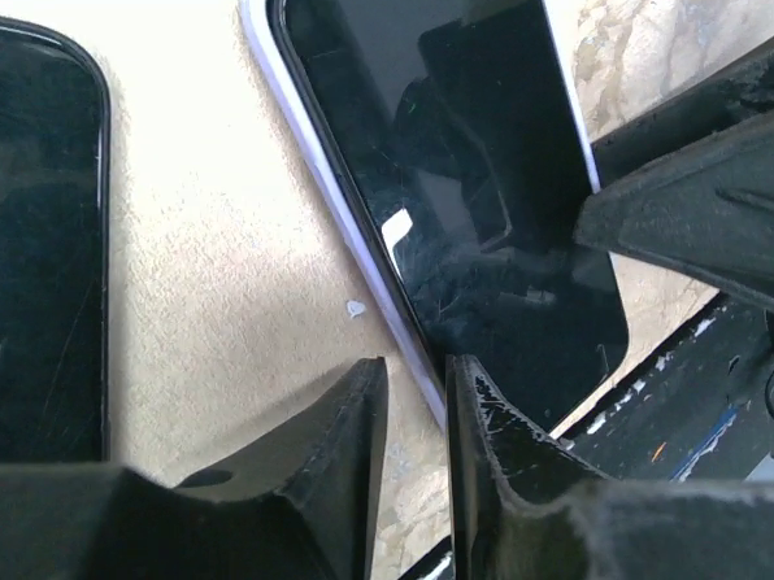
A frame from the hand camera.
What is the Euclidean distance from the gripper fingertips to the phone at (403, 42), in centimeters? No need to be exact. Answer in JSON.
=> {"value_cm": 8}
